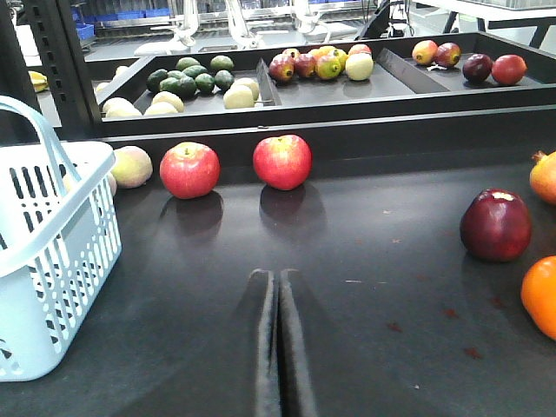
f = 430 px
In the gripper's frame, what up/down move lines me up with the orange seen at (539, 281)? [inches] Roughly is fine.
The TCP, moving up or down in the gripper frame to center on the orange seen at (539, 281), needs to go 6 inches down.
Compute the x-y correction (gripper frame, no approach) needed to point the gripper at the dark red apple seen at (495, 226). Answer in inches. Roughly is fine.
Move the gripper 10 inches to the right and 5 inches down.
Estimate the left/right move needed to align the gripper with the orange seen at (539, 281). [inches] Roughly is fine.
It's 10 inches to the right.
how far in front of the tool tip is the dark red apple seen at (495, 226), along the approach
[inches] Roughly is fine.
Estimated 13 inches.
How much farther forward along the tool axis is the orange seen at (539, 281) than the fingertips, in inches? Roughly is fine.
Around 10 inches forward.
